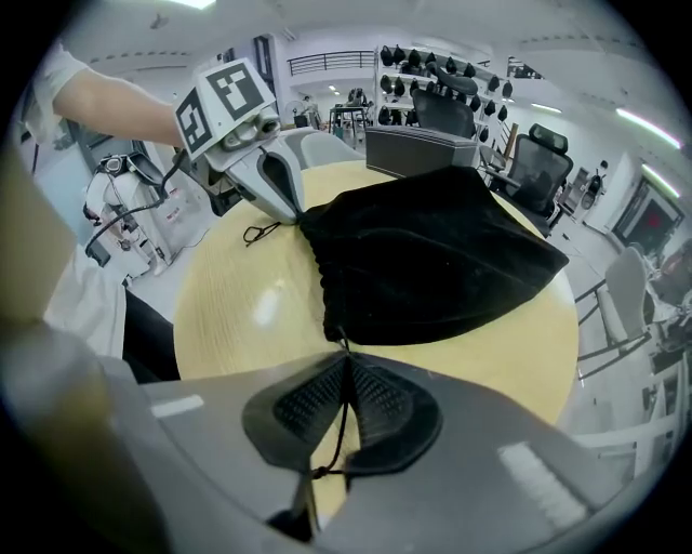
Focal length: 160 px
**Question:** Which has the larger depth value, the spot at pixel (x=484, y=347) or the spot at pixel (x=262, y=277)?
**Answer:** spot at pixel (x=262, y=277)

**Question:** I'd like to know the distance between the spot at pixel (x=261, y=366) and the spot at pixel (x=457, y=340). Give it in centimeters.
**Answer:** 15.7

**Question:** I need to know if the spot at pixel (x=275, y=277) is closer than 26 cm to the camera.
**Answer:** yes

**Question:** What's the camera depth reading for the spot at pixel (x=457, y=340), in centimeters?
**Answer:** 11.3

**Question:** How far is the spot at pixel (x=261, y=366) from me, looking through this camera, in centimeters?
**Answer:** 10.6

